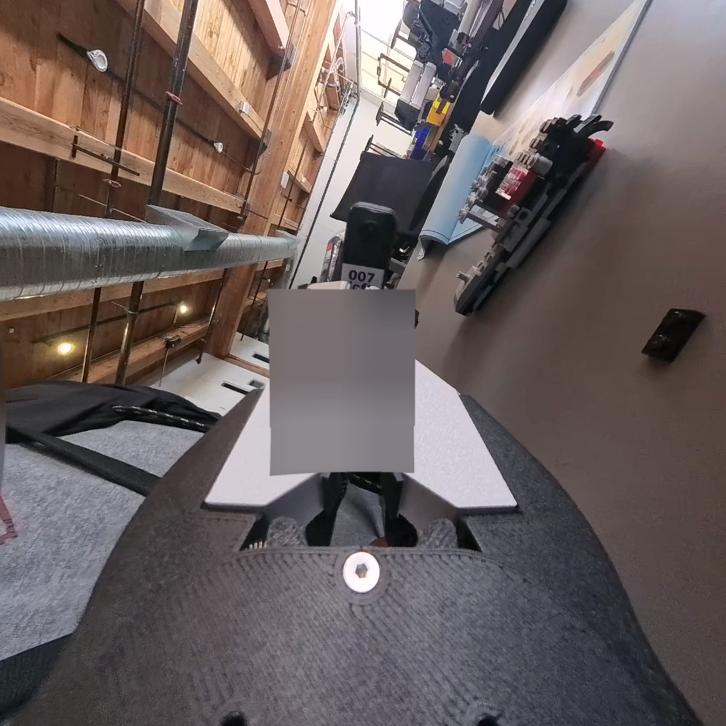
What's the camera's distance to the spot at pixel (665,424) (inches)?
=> Close to 3.5 inches.
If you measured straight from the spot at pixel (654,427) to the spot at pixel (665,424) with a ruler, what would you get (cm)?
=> About 0.3 centimetres, straight-line.
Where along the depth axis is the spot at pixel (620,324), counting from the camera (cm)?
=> The camera is 11.7 centimetres from the spot at pixel (620,324).
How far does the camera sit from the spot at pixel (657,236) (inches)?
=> It's about 4.6 inches away.
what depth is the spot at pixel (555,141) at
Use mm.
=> Looks like 167 millimetres.
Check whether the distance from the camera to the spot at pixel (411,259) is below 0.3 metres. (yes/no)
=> no
